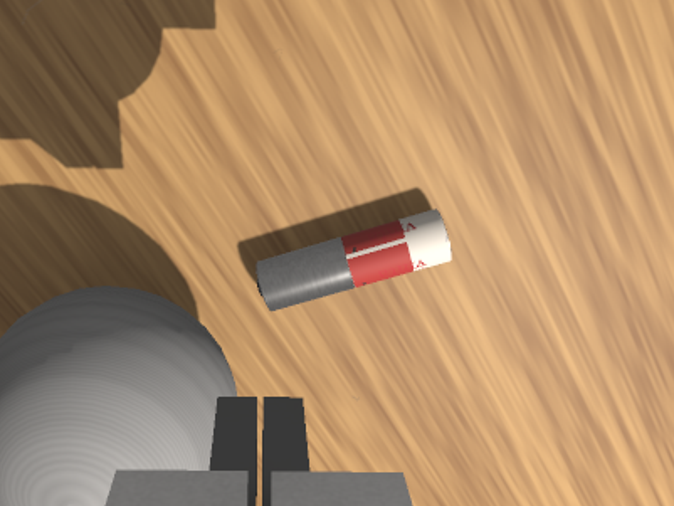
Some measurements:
The ball located at (91, 405) closer than the battery located at (353, 261)? Answer yes or no. -> yes
Please identify which of the point at (300, 258) and the point at (98, 444) is nearest the camera. Answer in a sentence. -> Pretty sure it's the point at (98, 444).
I want to know how far the point at (362, 439) is from the camera. [meters] Answer in a sentence. -> The camera is 0.209 metres from the point at (362, 439).
I'm checking: the point at (668, 281) further than 0.083 metres from the camera? Answer yes or no. -> yes
What's the range from the camera to the point at (194, 377) (meters)? Answer in a sentence. -> That's 0.143 metres.
Which has the larger distance to the camera, the point at (437, 115) or the point at (622, 335)? Answer in a sentence. -> That would be the point at (622, 335).
Calculate the distance from the battery located at (353, 261) to the point at (362, 439). [meters] Answer in a sentence. -> The distance is about 0.070 metres.
